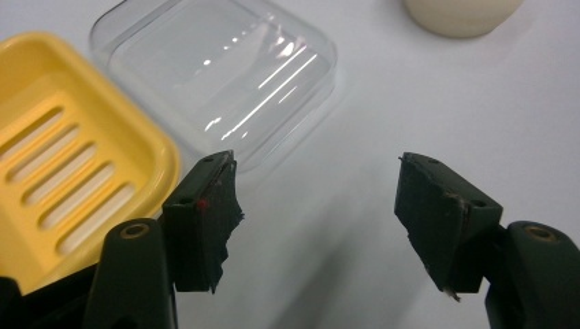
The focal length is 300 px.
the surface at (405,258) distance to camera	5.2 inches
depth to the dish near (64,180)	5.9 inches
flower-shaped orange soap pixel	Can't see any flower-shaped orange soap
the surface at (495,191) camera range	5.5 inches
